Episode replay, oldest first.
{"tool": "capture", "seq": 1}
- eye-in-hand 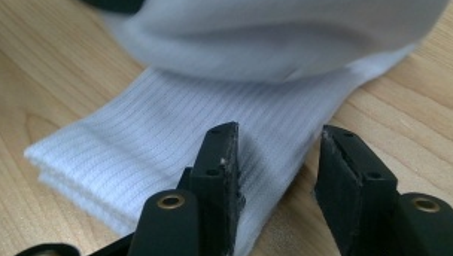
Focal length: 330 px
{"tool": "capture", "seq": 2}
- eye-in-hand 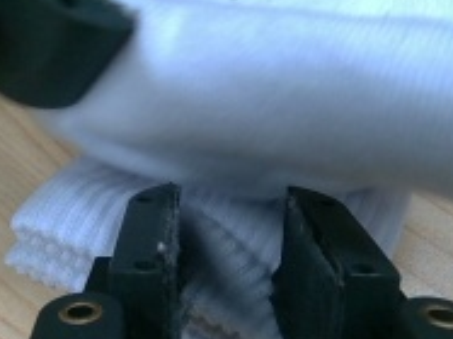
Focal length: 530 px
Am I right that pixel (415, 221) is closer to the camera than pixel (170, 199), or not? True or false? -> False.
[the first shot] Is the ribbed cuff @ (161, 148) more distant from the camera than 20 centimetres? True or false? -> False.
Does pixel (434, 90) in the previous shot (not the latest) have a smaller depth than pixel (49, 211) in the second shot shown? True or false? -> False.
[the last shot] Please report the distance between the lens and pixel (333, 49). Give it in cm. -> Roughly 7.9 centimetres.
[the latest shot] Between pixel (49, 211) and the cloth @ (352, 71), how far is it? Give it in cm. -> Roughly 6.0 centimetres.
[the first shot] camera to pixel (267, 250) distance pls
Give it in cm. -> Roughly 9.8 centimetres.
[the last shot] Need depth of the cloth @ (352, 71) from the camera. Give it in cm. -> Roughly 8.0 centimetres.
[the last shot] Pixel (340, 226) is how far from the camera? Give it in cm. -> Roughly 8.1 centimetres.
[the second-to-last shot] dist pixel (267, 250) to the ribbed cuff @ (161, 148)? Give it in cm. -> Roughly 4.7 centimetres.
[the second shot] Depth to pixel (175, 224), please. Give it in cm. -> Roughly 8.7 centimetres.
